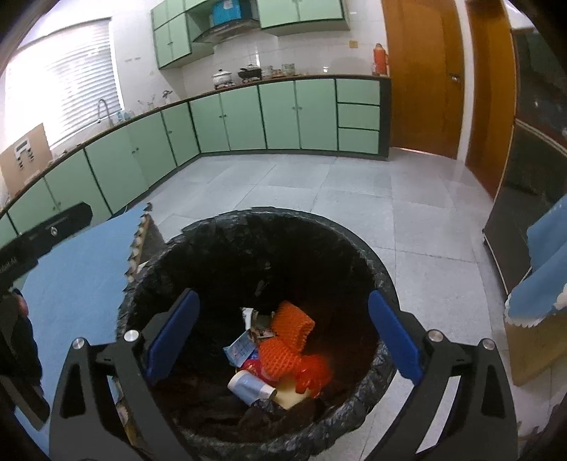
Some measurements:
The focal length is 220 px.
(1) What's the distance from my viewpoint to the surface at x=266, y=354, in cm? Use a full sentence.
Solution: Relative to the camera, the surface at x=266, y=354 sits at a depth of 32.6 centimeters.
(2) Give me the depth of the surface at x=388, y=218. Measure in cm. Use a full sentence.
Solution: Seen from the camera, the surface at x=388, y=218 lies at a depth of 109.0 centimeters.
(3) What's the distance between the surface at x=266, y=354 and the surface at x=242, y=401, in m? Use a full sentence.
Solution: The 3D distance between the surface at x=266, y=354 and the surface at x=242, y=401 comes to 0.102 meters.
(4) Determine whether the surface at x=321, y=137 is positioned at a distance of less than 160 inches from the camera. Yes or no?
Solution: yes
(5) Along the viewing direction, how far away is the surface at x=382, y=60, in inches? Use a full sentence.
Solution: The range from the camera to the surface at x=382, y=60 is 50.1 inches.
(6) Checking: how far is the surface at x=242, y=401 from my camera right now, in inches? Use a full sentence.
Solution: Looking through the camera, the surface at x=242, y=401 is about 11.2 inches away.
